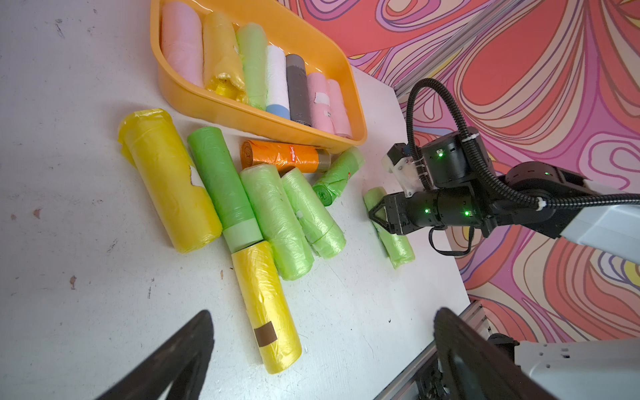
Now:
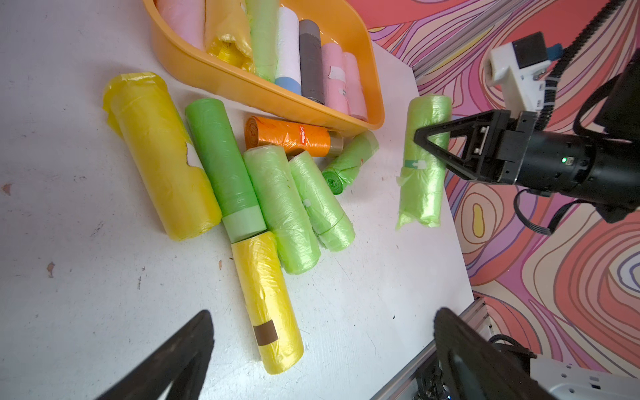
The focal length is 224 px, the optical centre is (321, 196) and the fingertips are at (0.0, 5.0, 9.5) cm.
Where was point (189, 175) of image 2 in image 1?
[192, 194]
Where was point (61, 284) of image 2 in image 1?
[82, 295]
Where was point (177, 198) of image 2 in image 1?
[183, 214]
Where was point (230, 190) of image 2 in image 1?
[229, 205]
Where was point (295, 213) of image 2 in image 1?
[288, 223]
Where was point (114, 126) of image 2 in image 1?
[127, 155]
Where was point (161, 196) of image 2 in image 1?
[169, 213]
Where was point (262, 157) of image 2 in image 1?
[257, 175]
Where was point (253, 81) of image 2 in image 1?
[247, 110]
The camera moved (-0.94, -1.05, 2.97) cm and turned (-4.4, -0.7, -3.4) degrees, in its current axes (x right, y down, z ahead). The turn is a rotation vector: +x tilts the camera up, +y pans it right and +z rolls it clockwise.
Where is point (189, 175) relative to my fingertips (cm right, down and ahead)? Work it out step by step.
Same point in image 1: (192, 194)
Lens distortion: small
Without the rotation = (192, 194) rotated by (4.4, 0.7, 3.4) degrees = (196, 169)
Disparity in x = 196 - 189 = 7 px, too small to triangulate
Estimated depth ≈ 20.5 cm
Right of the camera = (x - centre x) * depth / focal length = (189 - 321) * 20.5 / 224 = -12.1 cm
Down from the camera = (y - centre y) * depth / focal length = (175 - 196) * 20.5 / 224 = -1.9 cm
Offset = (right, down, depth) - fingertips = (-12.1, -1.9, 20.5) - (0.0, 5.0, 9.5) = (-12.1, -6.9, 11.0) cm
Between the fingers? no
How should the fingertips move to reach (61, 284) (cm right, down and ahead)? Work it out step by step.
Same point in image 1: (82, 295)
Lens distortion: small
Without the rotation = (82, 295) rotated by (4.4, 0.7, 3.4) degrees = (89, 260)
Disparity in x = 89 - 61 = 28 px
Pixels from centre = 89 - 321 = -232 px
Depth = (focal length * move right - pixels from centre * move ahead) / disparity = (224 * (-0.94) - (-232) * 2.97) / 28 = (-210.56 - (-689.04)) / 28 = 478.48 / 28 = 17.1 cm
Right of the camera ≈ -19.9 cm
Down from the camera ≈ 6.3 cm
Offset = (right, down, depth) - fingertips = (-19.9, 6.3, 17.1) - (0.0, 5.0, 9.5) = (-19.9, 1.3, 7.6) cm
Between the fingers? no
